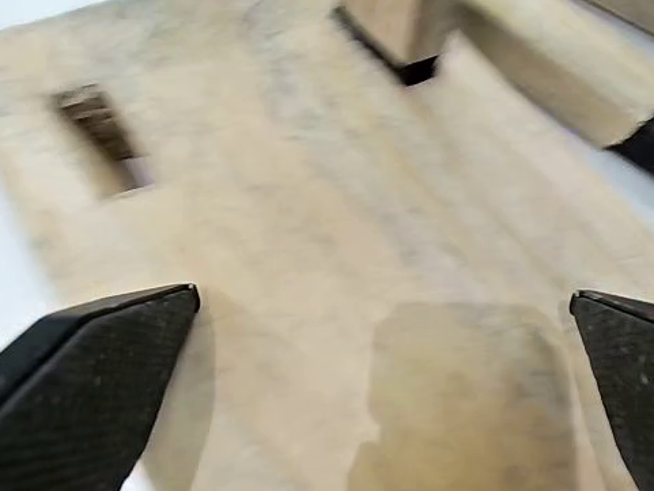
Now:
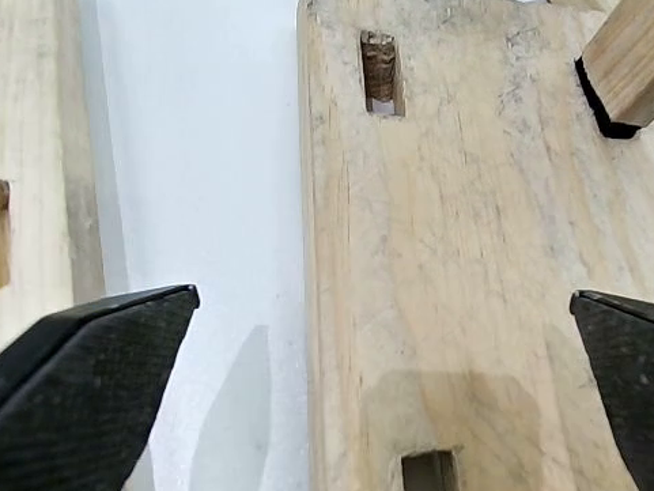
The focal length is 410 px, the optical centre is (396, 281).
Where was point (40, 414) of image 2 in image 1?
on the gripper
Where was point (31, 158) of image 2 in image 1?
out of view
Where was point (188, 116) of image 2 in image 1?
out of view
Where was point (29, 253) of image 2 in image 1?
out of view
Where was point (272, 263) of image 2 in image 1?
hidden
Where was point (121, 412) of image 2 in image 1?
on the gripper
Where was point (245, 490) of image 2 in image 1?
out of view
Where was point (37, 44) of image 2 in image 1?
out of view
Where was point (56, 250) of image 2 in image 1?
out of view
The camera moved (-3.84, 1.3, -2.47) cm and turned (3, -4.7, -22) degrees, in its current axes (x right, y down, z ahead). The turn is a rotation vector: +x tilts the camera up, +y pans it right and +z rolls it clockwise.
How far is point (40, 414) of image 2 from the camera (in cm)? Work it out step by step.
Same point in image 1: it moves with the camera, so can't triangulate
Depth by eye: about 5.6 cm
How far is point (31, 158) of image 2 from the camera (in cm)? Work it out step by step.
Same point in image 1: out of view, so can't triangulate
Depth by eye: about 10.7 cm
